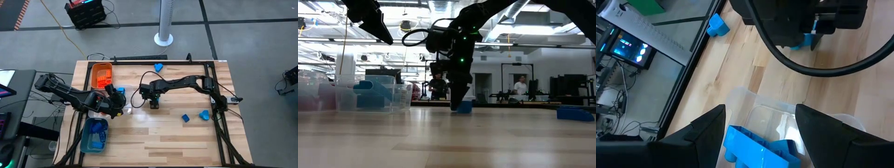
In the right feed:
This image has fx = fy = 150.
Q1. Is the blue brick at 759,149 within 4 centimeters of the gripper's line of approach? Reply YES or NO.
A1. NO

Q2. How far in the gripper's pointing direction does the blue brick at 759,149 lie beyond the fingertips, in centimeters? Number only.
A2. 7.0

